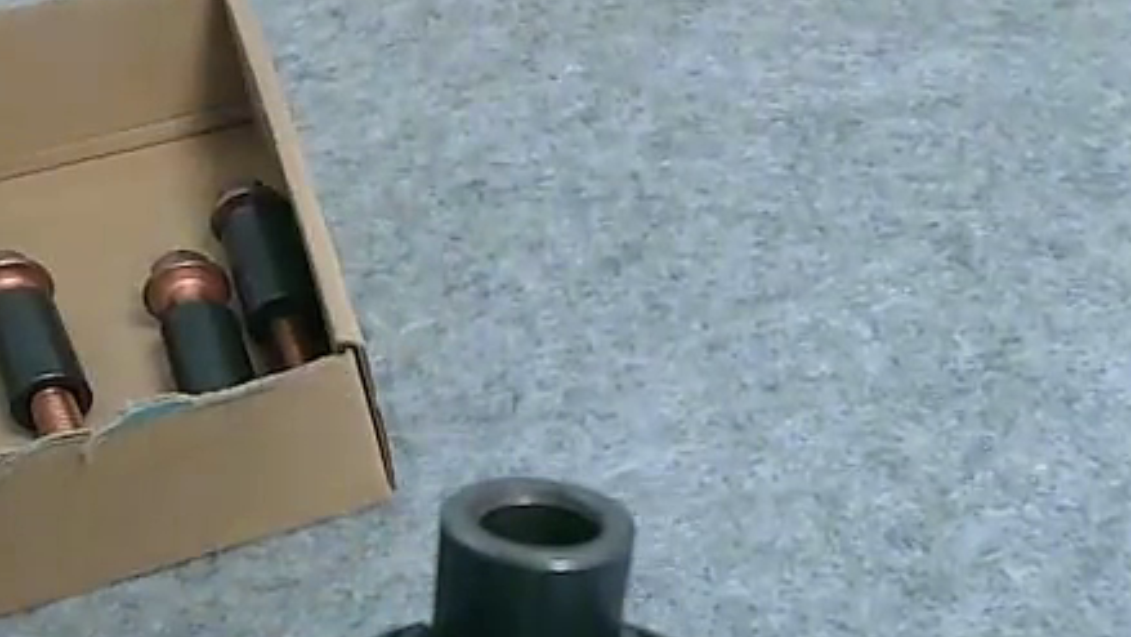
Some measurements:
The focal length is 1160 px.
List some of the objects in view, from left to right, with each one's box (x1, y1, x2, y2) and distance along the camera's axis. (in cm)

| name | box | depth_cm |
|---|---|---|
| copper threaded bolt | [31, 387, 85, 436] | 26.8 |
| copper bolt with black sleeve | [142, 250, 255, 395] | 28.3 |
| copper bolt with black sleeve | [211, 181, 319, 371] | 29.4 |
| copper threaded bolt | [268, 317, 309, 369] | 28.0 |

